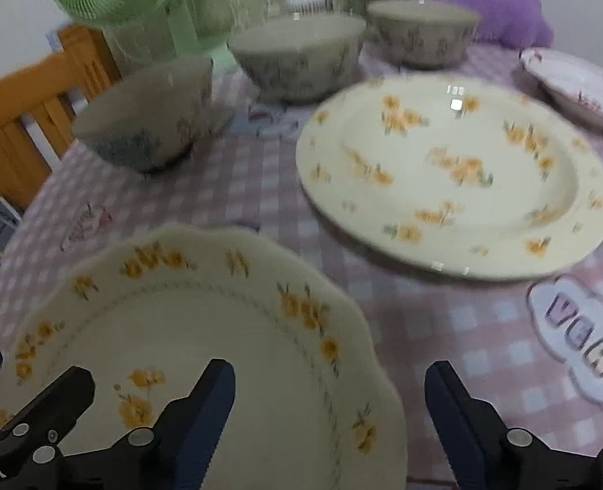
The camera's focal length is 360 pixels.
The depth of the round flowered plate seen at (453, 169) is 22.0 centimetres.
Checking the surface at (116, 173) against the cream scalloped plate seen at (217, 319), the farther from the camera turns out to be the surface at (116, 173).
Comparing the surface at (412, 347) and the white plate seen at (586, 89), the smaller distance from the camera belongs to the surface at (412, 347).
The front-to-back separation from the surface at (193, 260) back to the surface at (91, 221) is 8.6 centimetres.
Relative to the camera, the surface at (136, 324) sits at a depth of 17.4 centimetres.
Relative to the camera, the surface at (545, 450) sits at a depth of 5.9 centimetres.
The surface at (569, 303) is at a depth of 15.0 centimetres.
